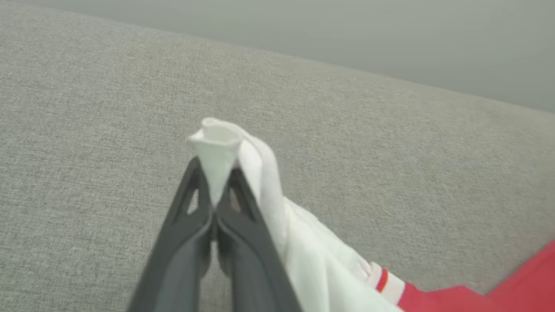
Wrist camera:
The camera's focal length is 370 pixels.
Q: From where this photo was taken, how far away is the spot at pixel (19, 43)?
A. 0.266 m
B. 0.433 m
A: A
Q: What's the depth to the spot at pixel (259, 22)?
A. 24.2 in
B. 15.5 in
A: A
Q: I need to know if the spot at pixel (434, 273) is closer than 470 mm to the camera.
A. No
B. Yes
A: B
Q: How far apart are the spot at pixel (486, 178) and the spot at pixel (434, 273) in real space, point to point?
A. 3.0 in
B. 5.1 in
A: B
